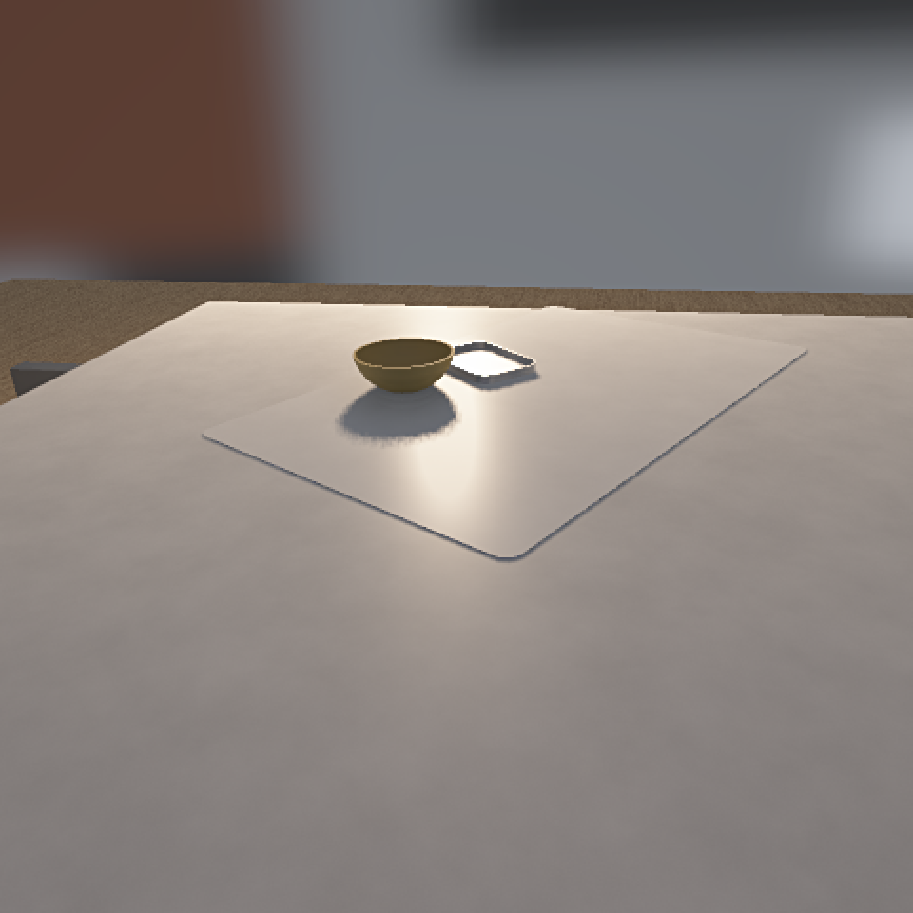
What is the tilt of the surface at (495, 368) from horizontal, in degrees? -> about 3°
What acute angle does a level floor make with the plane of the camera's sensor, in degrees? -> about 65°
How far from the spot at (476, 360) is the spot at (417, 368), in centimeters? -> about 14.7 cm
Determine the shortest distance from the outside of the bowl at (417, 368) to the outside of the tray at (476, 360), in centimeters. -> about 2.0 cm
